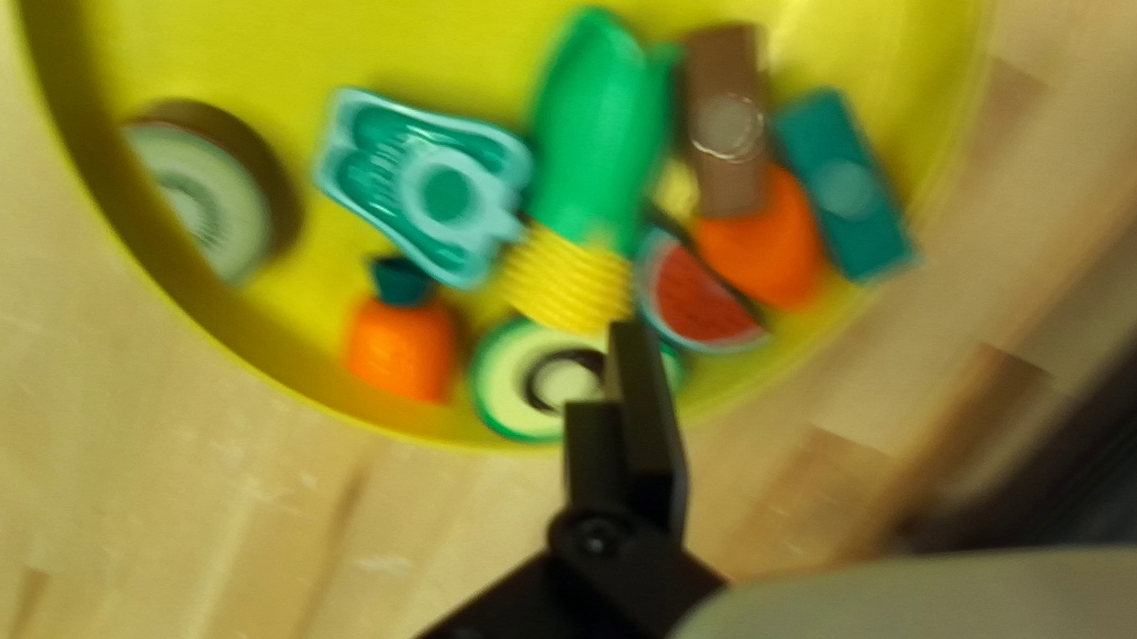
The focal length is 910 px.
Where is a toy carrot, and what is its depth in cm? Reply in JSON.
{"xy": [402, 349], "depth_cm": 26.8}
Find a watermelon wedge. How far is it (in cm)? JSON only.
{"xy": [697, 296], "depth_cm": 27.7}
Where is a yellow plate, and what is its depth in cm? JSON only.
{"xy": [289, 10], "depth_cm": 24.8}
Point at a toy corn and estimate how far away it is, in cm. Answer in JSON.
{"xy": [597, 129], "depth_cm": 24.0}
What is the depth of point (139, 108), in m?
0.26
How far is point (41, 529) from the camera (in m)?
0.34
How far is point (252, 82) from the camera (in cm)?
25.7
